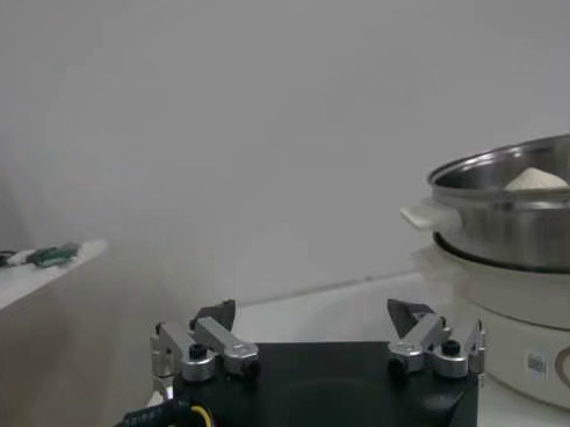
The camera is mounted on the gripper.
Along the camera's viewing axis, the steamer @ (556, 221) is 30.5 cm out.
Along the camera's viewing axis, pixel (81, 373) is 85.4 cm out.
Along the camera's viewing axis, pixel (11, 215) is 77.9 cm out.
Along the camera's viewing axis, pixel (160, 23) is 67.8 cm out.
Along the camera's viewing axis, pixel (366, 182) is 71.8 cm out.
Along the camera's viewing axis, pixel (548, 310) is 32.8 cm out.
